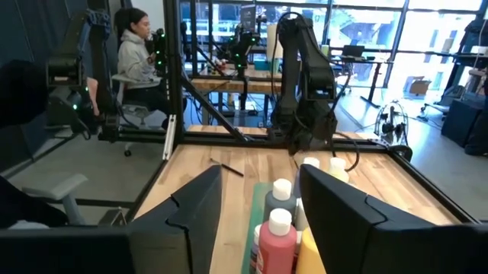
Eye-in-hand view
<question>Tell me the sideways offset of the yellow bottle at x=310, y=253 relative to the end effector.</question>
<answer>Right: 0.073 metres</answer>
<question>Robot self-check: advance 0.2 metres in gripper direction; still short of the yellow bottle at x=310, y=253? (Y/N)</question>
<answer>N</answer>
<question>From the hand camera, give the yellow bottle at x=310, y=253's vertical offset from the gripper centerline.</question>
<answer>Down: 0.189 metres</answer>
